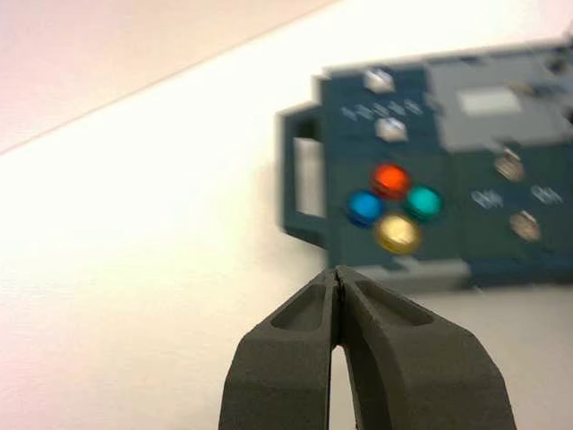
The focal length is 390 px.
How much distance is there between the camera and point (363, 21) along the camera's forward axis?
20.24 inches

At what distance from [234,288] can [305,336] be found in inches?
12.88

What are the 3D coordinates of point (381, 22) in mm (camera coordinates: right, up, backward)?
(127, 256, -508)

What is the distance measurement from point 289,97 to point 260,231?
0.590 feet

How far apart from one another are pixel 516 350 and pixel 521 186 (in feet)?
0.488

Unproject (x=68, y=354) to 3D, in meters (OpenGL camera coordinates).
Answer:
(-0.222, -0.142, -0.406)

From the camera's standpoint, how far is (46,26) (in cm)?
42.7

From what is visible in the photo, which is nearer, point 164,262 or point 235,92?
point 164,262

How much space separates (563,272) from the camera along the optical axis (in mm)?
278

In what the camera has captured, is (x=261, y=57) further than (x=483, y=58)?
Yes

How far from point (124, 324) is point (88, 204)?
157 millimetres

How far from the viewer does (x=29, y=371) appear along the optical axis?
1.335 feet

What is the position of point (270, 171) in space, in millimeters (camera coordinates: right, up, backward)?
(-17, 50, -448)

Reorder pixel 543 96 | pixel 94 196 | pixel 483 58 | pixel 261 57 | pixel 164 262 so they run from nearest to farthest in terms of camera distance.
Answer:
pixel 543 96
pixel 483 58
pixel 164 262
pixel 94 196
pixel 261 57

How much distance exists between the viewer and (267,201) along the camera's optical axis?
434 mm

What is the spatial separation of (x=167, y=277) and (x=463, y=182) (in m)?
0.306

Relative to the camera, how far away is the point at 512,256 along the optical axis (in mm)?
284

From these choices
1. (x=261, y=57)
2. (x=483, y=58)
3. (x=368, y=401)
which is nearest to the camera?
(x=368, y=401)

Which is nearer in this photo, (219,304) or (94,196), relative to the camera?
(219,304)

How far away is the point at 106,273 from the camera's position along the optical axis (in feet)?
1.424

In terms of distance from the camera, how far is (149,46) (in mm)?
488

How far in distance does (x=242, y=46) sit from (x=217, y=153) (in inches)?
6.73

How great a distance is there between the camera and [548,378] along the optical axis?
1.050 ft
